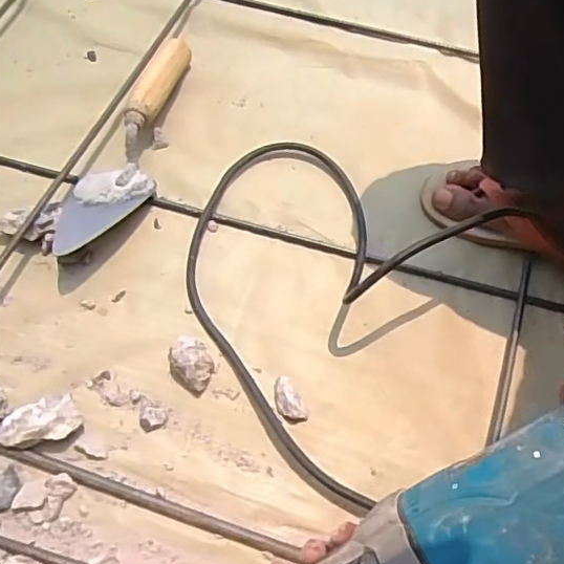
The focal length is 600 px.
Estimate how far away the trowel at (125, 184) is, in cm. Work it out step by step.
Opposite edges: (189, 48), (58, 259)
Actual size: about 24.1 cm
Apparent size = sqrt((189 - 58)^2 + (259 - 48)^2) = 248 px
Distance = focal length * actual size / apparent size = 600 * 24.1 / 248 = 58.3 cm
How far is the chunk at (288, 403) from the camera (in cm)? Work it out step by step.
Opposite edges: (278, 377), (296, 423)
Actual size: about 4.1 cm
Apparent size = sqrt((296 - 278)^2 + (423 - 377)^2) = 49 px
Distance = focal length * actual size / apparent size = 600 * 4.1 / 49 = 50.2 cm
